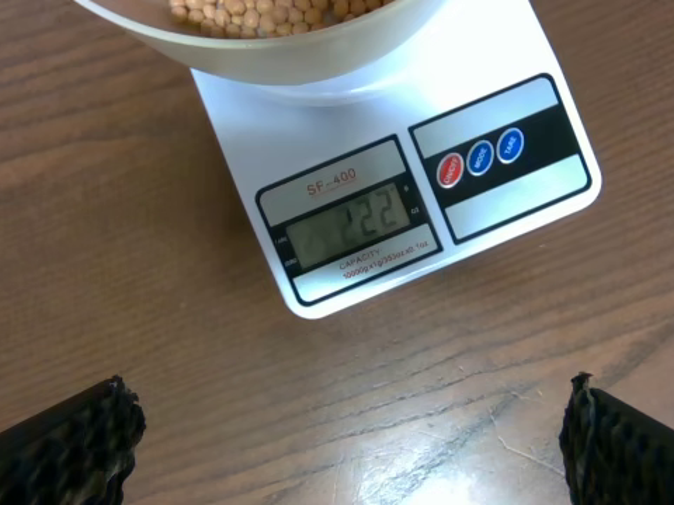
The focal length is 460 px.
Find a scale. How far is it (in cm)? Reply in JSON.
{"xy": [409, 160], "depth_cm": 19.9}
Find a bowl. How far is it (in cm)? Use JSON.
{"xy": [302, 58], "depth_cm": 13.0}
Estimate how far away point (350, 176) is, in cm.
19.8
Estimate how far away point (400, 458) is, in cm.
20.8
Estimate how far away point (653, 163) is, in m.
0.215
